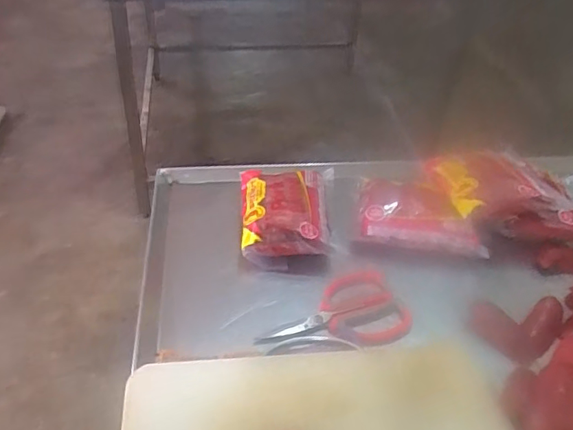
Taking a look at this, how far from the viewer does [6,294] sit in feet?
5.107

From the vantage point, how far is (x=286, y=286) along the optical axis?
539mm

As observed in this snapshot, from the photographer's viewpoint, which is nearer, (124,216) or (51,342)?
(51,342)

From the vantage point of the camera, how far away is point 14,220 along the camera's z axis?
1.824m

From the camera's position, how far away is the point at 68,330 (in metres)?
1.484

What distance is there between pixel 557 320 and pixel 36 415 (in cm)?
124.3

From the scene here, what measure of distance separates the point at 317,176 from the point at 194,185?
0.160 m

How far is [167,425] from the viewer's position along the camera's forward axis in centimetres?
38.4

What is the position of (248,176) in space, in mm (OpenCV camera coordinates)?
(-47, -47, 637)

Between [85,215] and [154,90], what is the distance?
34.20 inches

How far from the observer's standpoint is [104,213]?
199.5 cm

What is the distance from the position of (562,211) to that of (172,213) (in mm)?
452

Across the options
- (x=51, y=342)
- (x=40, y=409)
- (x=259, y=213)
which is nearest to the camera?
(x=259, y=213)

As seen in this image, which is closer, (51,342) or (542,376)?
(542,376)

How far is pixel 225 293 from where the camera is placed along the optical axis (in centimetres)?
53.7

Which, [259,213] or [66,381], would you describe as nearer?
[259,213]

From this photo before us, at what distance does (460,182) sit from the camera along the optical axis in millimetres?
591

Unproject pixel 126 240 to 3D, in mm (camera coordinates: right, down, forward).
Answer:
(-544, 85, 1774)

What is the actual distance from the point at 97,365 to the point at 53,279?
363 millimetres

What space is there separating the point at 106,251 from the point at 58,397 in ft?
1.677

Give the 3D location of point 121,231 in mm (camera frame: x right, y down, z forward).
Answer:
(-591, 60, 1864)

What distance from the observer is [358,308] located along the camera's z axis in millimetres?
514

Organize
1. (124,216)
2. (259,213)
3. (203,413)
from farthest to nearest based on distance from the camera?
1. (124,216)
2. (259,213)
3. (203,413)
